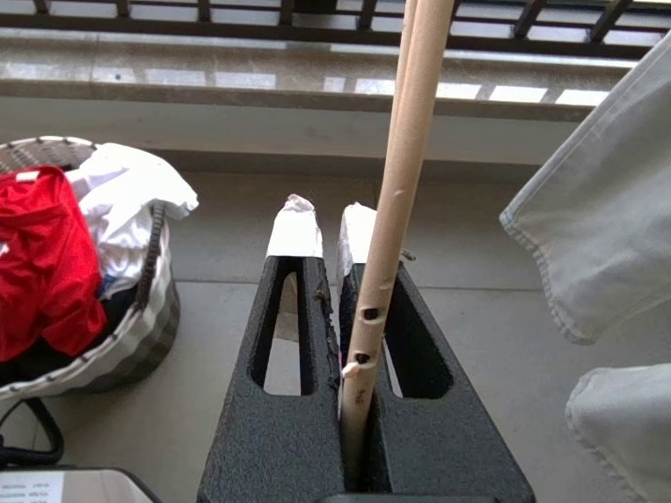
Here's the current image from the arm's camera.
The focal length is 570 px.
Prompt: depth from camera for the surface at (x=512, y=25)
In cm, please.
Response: 95.5

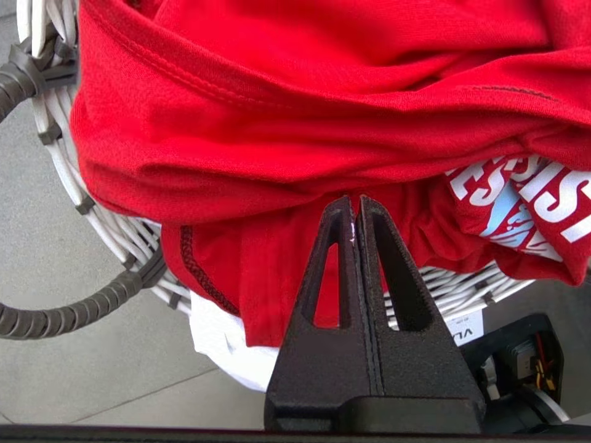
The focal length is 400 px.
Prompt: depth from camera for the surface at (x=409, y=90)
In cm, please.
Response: 13.5

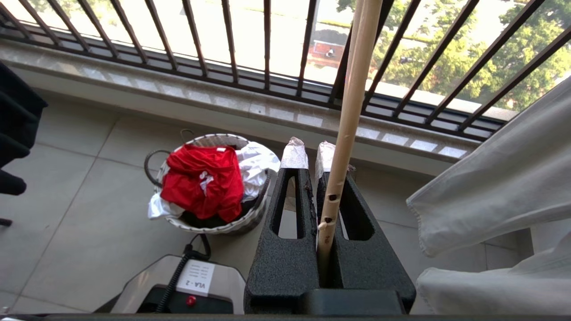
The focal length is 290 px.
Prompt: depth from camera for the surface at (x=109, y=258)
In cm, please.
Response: 119.8

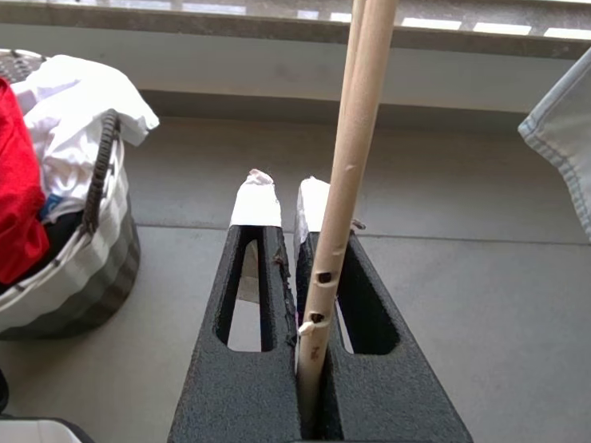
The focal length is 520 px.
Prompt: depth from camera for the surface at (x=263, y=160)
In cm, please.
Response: 99.0

